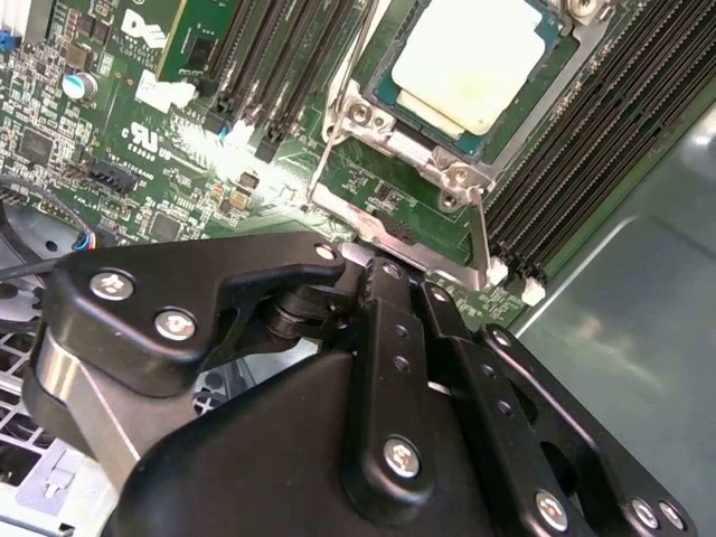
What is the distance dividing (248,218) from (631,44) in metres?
0.161

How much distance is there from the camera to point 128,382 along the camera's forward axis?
0.215ft

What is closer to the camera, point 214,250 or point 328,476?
point 328,476

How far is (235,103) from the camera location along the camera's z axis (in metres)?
0.163

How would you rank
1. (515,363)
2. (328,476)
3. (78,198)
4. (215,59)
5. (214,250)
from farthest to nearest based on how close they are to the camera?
(78,198) → (215,59) → (515,363) → (214,250) → (328,476)

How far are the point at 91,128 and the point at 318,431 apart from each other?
0.550ft

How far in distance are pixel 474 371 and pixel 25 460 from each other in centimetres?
18.3

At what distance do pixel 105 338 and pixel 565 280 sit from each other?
0.187 meters

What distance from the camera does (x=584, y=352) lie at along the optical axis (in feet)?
0.558

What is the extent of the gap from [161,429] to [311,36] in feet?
0.464

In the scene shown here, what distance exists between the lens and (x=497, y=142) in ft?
0.567

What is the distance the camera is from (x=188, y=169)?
0.183m

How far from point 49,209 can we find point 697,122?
0.269 m

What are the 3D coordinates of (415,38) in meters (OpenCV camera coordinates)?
(0.021, -0.078, 0.151)

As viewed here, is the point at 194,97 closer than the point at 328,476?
No

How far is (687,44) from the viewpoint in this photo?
157 mm

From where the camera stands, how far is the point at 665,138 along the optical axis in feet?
0.567

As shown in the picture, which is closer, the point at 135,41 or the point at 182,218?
the point at 135,41

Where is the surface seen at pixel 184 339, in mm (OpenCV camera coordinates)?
(-26, 11, 67)

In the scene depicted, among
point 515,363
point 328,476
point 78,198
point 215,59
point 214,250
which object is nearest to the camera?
point 328,476

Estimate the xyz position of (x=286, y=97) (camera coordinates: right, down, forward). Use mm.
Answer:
(-26, -63, 167)

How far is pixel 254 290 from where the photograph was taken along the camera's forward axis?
9.3cm

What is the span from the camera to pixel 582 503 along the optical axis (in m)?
0.087
